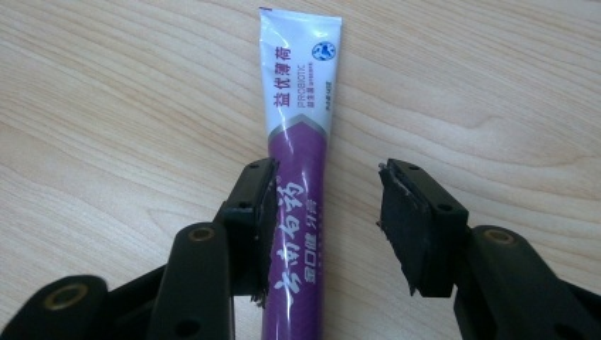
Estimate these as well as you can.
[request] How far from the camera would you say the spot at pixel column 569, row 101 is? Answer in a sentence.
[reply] I'd estimate 17.2 centimeters.
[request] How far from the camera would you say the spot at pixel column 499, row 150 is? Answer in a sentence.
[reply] I'd estimate 17.0 centimeters.
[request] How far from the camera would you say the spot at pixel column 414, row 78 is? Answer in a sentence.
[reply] I'd estimate 17.6 centimeters.
